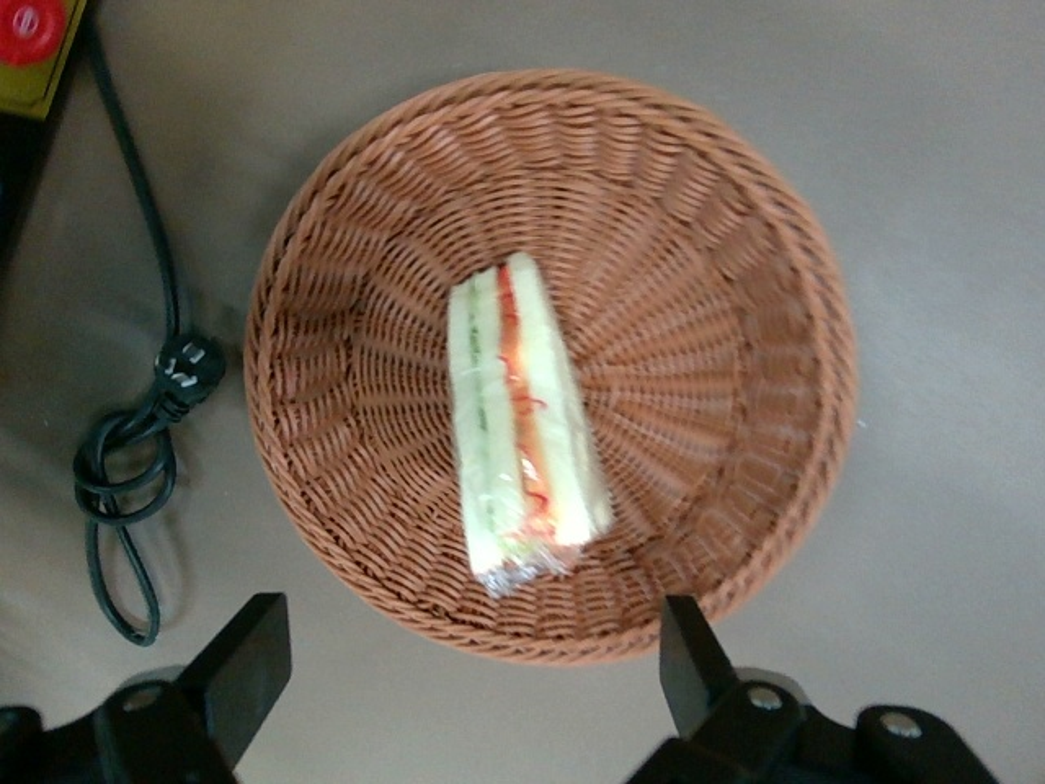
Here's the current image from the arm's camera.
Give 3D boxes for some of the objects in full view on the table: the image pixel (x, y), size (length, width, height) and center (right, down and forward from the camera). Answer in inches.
black power cord: [190, 366], [13.7, 3.7, 1.2], [-8.5, -0.8, 14.4] in

